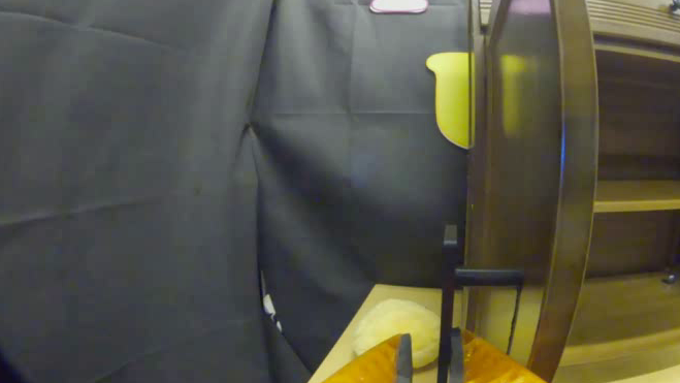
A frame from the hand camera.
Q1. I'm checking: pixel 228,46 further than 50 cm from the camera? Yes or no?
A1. yes

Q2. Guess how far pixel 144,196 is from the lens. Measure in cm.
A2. around 66.0 cm

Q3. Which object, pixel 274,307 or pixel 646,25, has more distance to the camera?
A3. pixel 274,307

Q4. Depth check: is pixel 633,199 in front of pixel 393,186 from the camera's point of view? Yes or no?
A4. yes

